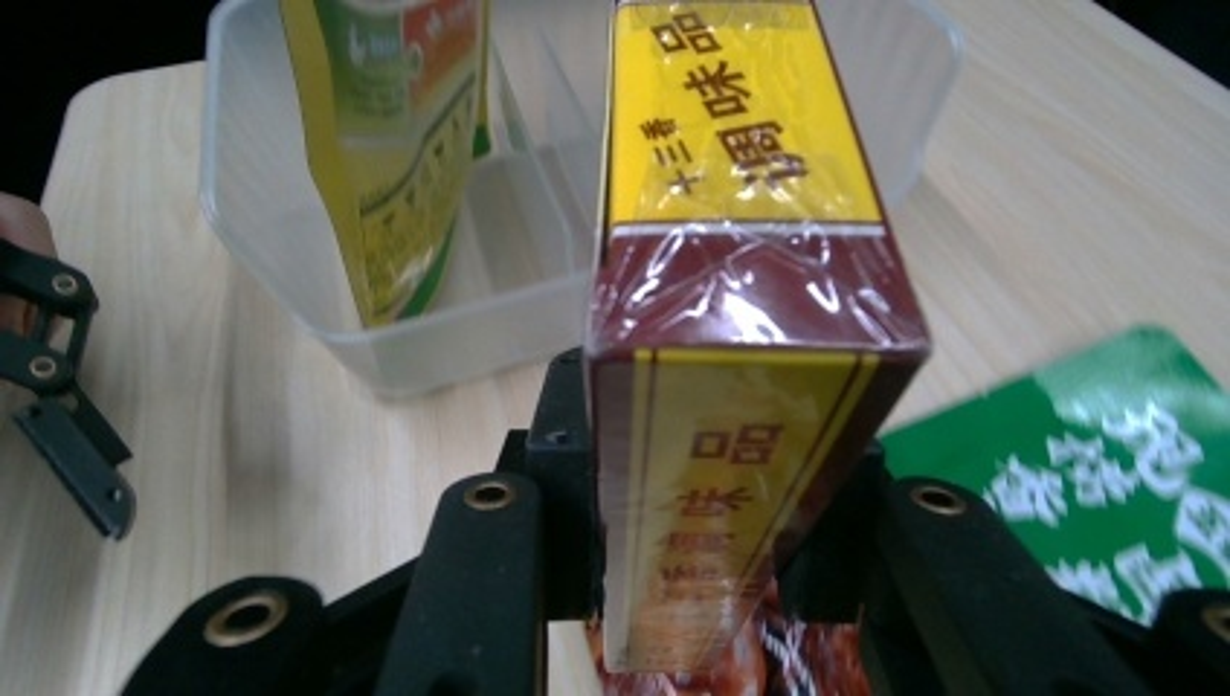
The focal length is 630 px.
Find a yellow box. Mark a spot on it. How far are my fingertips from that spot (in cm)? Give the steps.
Where the fingertips would meet: at (664, 384), depth ≈ 11.2 cm
Yellow box: at (746, 334), depth ≈ 4.6 cm
Ahead = object depth - fingertip depth = 4.6 - 11.2 = -6.6 cm
Right of the fingertips ≈ 0.1 cm
Down from the fingertips ≈ -0.7 cm
Straight-line distance = √(ahead² + right² + down²) = √((-6.6)² + 0.1² + (-0.7)²) = 6.6 cm
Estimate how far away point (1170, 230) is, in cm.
28.0
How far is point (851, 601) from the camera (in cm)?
7.8
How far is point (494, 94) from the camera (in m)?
0.29
